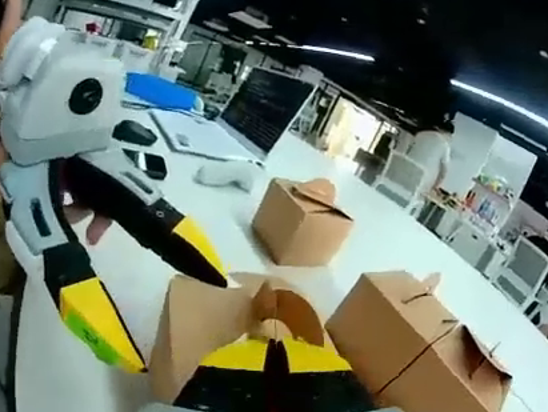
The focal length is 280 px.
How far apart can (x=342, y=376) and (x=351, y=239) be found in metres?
0.500

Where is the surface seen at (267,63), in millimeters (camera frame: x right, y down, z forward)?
(-141, -2964, 5311)

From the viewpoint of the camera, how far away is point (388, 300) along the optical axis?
8.84 inches

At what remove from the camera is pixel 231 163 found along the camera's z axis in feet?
1.700

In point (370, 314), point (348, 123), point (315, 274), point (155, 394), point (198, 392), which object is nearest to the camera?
point (198, 392)

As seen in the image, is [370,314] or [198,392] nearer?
[198,392]

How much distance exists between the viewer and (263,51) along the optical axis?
524.7cm

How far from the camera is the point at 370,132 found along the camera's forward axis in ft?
16.948

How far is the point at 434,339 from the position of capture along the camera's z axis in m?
0.189

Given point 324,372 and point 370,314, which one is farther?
point 370,314

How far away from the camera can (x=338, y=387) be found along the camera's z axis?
0.228 feet

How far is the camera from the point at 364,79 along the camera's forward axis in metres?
4.954

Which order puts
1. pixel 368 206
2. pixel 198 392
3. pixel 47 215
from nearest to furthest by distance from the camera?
pixel 198 392, pixel 47 215, pixel 368 206

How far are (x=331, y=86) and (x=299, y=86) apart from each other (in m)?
5.013

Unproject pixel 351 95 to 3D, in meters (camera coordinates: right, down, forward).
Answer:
(1.521, -2.184, 5.098)

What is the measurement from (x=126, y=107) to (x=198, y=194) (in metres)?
0.522

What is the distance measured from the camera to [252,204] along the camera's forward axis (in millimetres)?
500

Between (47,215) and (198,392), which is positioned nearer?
(198,392)

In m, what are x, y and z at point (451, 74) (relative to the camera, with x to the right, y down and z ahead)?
(2.612, -1.954, 3.208)

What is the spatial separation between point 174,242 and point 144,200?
3.3 centimetres

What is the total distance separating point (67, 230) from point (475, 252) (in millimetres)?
3228

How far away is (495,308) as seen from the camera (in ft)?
1.825

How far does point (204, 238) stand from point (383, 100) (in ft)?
18.376
